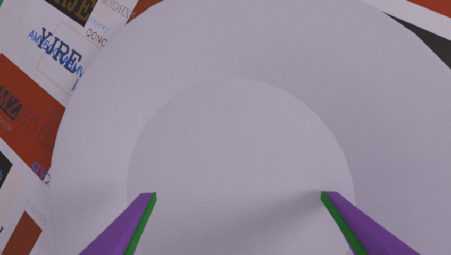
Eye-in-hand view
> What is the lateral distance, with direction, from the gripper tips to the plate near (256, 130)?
In the left-right direction, the plate near (256, 130) is displaced from the claw by 0.4 inches right.
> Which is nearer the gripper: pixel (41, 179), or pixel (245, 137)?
If you compare pixel (41, 179) and pixel (245, 137), the one nearest the gripper jaws is pixel (245, 137).
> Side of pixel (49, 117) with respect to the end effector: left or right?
To bring the tool in line with pixel (49, 117), nudge it left.
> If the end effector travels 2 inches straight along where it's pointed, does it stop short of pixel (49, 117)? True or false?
True.
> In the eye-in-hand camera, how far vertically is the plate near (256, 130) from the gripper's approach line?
On the wrist cam picture, the plate near (256, 130) is away from where the fingers aim, vertically, by 1.0 inches up.
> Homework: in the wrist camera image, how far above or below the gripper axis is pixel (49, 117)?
For the arm to point straight at pixel (49, 117), its up/down shift in the gripper's own frame is 0.8 inches up.
